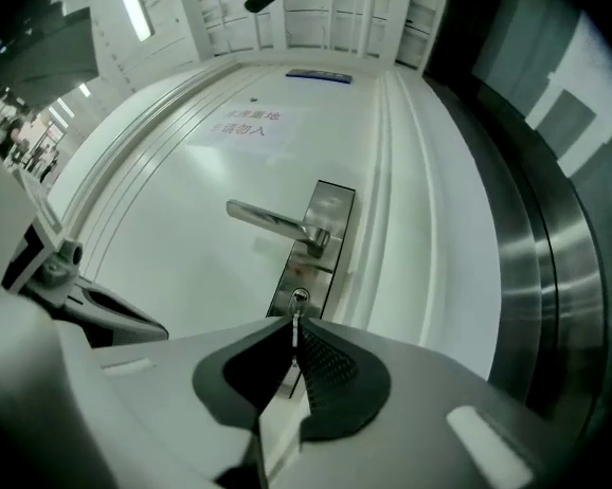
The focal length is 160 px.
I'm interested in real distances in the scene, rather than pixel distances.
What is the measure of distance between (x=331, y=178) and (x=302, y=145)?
11.3 centimetres

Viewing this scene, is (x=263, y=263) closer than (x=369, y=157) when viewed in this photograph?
Yes

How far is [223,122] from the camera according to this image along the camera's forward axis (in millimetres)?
359

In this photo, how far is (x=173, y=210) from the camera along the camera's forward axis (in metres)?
0.26

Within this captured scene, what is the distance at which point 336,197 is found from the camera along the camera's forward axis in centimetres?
25.9

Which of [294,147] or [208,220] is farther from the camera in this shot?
[294,147]

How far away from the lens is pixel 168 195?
0.27 m

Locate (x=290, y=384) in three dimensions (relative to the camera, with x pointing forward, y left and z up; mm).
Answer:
(167, 19, -179)

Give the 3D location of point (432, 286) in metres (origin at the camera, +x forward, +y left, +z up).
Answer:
(0.164, -0.155, -0.052)

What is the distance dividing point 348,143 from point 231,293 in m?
0.38

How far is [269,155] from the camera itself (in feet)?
0.99

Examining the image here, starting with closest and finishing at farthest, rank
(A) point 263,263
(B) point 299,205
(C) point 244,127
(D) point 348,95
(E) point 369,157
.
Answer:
1. (A) point 263,263
2. (B) point 299,205
3. (E) point 369,157
4. (C) point 244,127
5. (D) point 348,95

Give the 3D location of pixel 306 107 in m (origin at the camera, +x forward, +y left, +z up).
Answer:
(0.376, -0.003, 0.399)

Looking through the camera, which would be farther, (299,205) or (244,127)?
(244,127)

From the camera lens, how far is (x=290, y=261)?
0.718 ft

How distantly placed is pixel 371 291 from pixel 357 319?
37 mm

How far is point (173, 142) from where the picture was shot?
0.34 metres

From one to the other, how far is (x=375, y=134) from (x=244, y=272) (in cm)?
40.5

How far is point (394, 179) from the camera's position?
0.780ft

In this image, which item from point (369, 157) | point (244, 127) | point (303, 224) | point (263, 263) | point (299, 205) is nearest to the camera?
point (303, 224)

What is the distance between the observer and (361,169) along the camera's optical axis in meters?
0.29

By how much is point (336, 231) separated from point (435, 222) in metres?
0.15

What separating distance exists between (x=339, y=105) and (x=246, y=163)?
1.161ft
